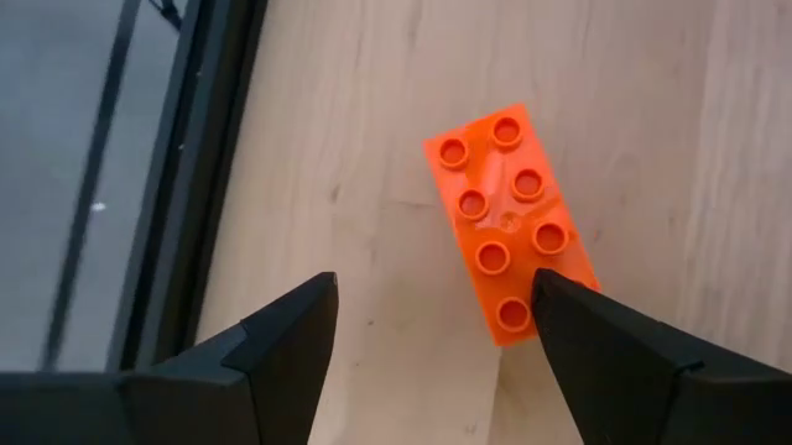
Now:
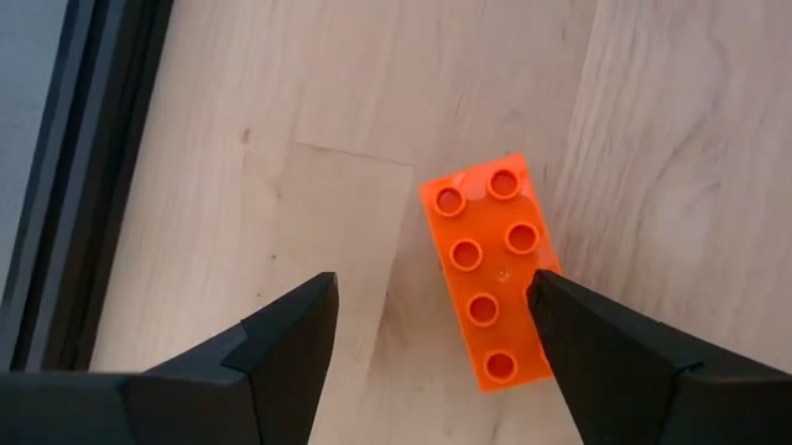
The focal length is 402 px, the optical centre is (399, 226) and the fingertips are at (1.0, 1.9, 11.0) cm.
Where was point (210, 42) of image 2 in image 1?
[292, 100]
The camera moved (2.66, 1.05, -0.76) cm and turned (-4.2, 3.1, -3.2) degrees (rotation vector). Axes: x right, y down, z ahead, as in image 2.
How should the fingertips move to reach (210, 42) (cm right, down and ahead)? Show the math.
In image 1: (292, 100)
Lens distortion: small
With the camera's turn undone = (292, 100) rotated by (4.2, -3.1, 3.2) degrees = (273, 58)
Disparity in x = 273 − 210 = 63 px
Pixels from centre = 273 − 399 = -126 px
Depth = (focal length × move right − pixels from centre × move ahead) ÷ disparity = (402 × 2.66 − (-126) × (-0.76)) ÷ 63 = (1069.32 − 95.76) ÷ 63 = 973.56 ÷ 63 = 15.5 cm
Right of the camera = (x − centre x) × depth ÷ focal length = (210 − 399) × 15.5 ÷ 402 = -7.3 cm
Down from the camera = (y − centre y) × depth ÷ focal length = (42 − 226) × 15.5 ÷ 402 = -7.1 cm
Offset = (right, down, depth) − fingertips = (-7.3, -7.1, 15.5) − (1.0, 1.9, 11.0) = (-8.3, -9.0, 4.5) cm
Would closing now pinch that exact spot? no
